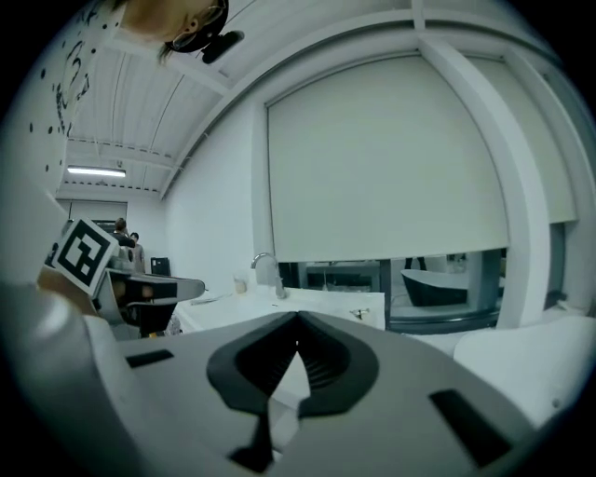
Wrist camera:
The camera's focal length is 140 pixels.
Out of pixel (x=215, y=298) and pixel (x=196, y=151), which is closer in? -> That would be pixel (x=215, y=298).
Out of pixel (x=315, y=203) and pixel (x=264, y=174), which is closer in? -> That would be pixel (x=315, y=203).
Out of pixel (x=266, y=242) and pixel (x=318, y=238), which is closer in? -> That would be pixel (x=318, y=238).
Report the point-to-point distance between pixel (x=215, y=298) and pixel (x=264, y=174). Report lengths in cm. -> About 94.4 centimetres, straight-line.
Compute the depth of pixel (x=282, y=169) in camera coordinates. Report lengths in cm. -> 98.6 centimetres.
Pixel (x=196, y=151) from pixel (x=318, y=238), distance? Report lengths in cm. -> Estimated: 206.4 centimetres.
